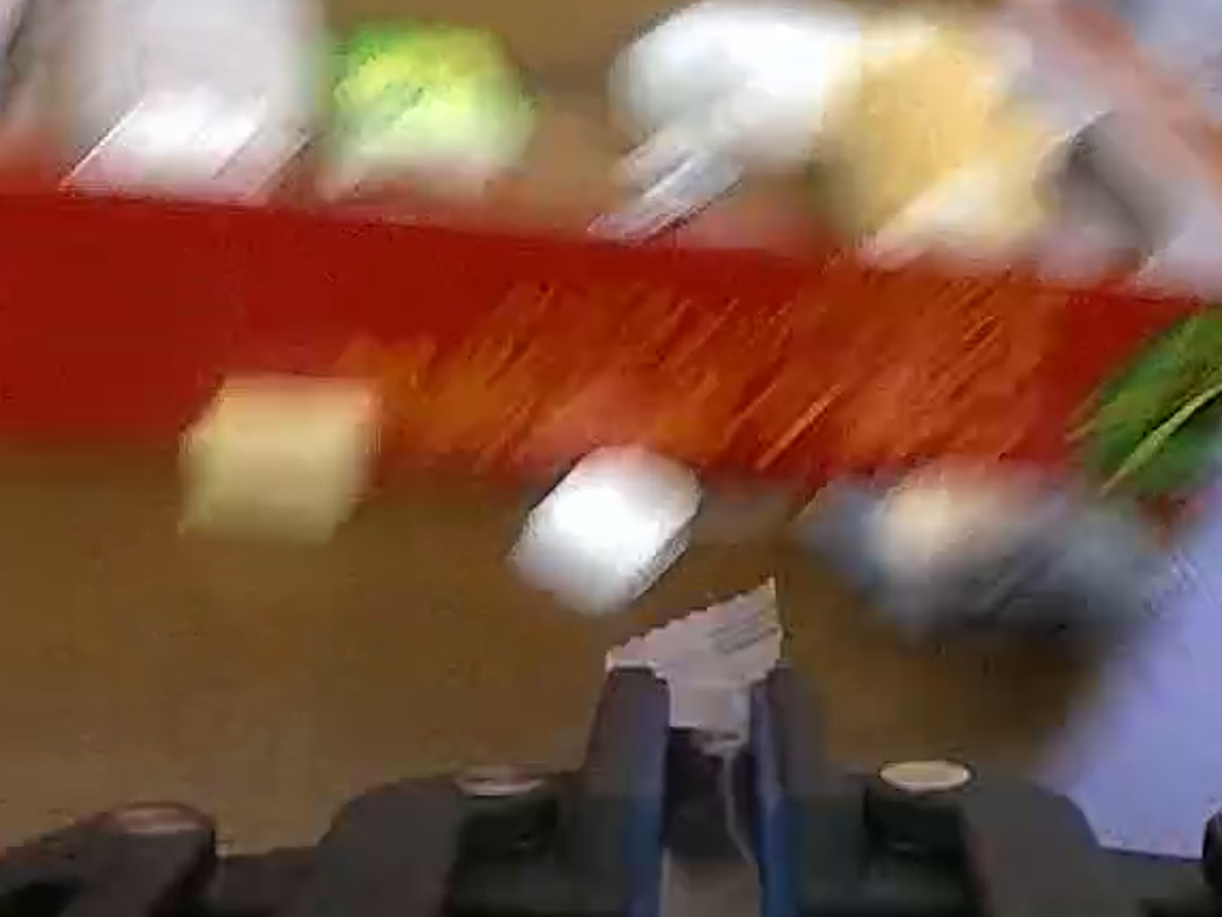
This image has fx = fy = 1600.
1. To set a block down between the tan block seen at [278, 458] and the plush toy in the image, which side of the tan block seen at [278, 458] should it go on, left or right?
right
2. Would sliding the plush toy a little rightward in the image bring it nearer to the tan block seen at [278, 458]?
no
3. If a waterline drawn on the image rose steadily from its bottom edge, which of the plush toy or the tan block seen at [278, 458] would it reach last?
the plush toy
